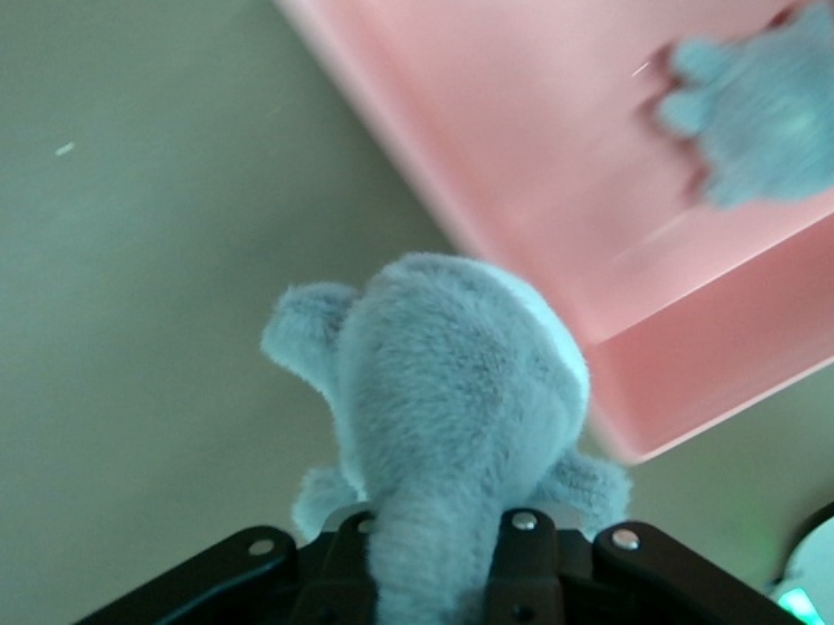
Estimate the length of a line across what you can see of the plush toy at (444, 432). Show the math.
True size ≈ 8.8 cm
Edge pixels: (302, 486), (589, 379)
Size in the image = √((589 − 302)² + (486 − 379)²) = 306 px
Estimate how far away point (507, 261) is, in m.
0.34
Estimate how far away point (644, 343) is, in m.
0.40
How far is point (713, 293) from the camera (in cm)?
39.7
